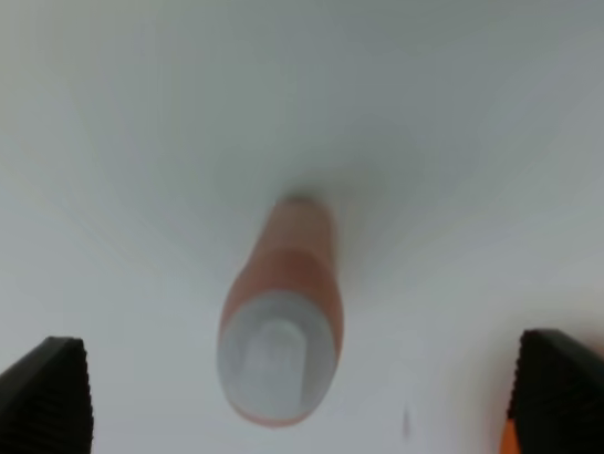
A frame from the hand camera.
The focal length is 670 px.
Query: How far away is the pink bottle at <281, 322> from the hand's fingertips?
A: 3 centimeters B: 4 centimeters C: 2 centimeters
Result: B
